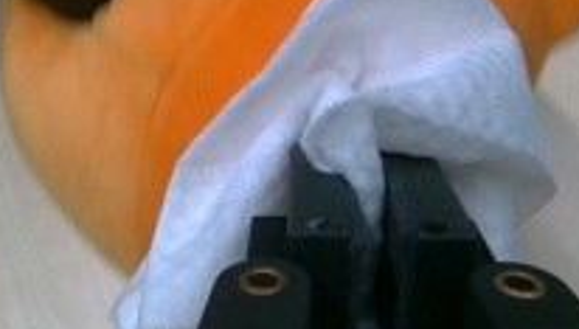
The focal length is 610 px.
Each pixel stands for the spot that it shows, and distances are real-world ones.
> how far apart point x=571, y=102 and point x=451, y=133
Straight line: 13 cm.
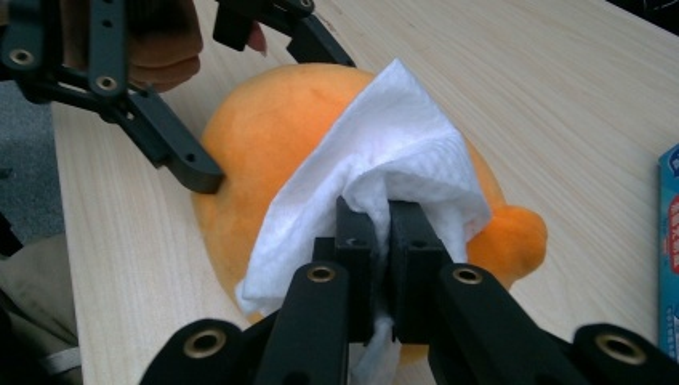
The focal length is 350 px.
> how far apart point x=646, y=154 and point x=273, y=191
Straight line: 31 cm.
